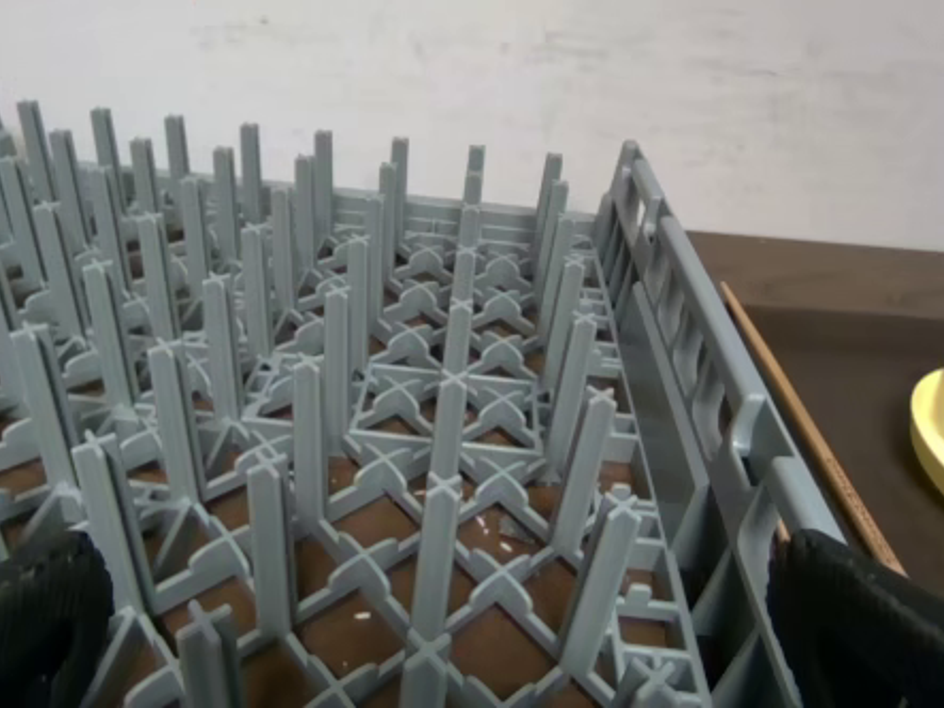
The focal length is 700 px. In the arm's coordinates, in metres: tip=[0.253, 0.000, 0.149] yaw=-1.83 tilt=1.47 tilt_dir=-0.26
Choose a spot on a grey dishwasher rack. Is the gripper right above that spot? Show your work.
Grey dishwasher rack: at (299, 431)
Where the gripper would land: below the image
Error right in the image ≈ -0.042 m
Error up in the image ≈ 0.138 m
Image right, in the arm's axes = (cos(yaw), sin(yaw)) = (cos(-1.83), sin(-1.83)) = (-0.256, -0.967)
Image up, in the arm's axes = (-sin(yaw), cos(yaw)) = (0.967, -0.256)
Move = error right * image right + error up * image up = -0.042 * (-0.256, -0.967) + 0.138 * (0.967, -0.256) = (0.144, 0.005) m
Target = tip + move = (0.253, 0.000) + (0.144, 0.005) = (0.397, 0.005) m
Distance to move = sqrt(0.144^2 + 0.005^2) = 0.144 m
Lined up (within 0.02 m)? 0.144 >= 0.02, so no
